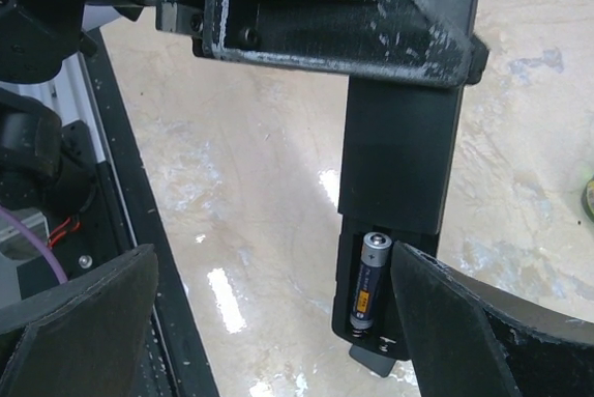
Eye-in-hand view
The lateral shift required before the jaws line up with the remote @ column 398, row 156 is 1.7 inches to the right.
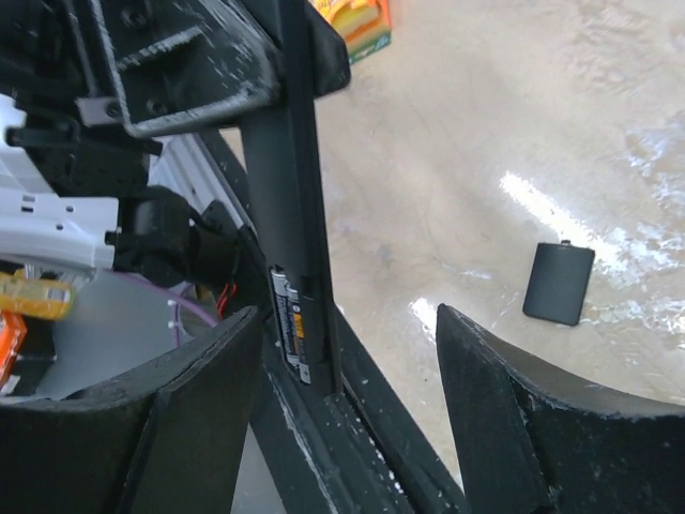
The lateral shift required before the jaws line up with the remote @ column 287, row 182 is 0.7 inches to the left.
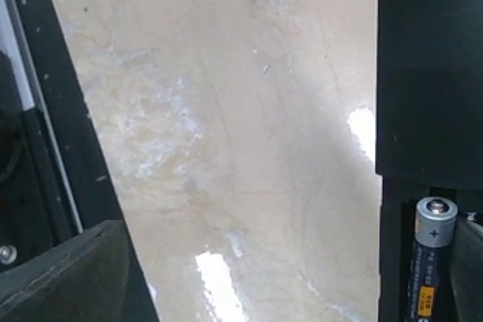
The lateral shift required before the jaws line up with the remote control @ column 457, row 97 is 1.6 inches to the right.
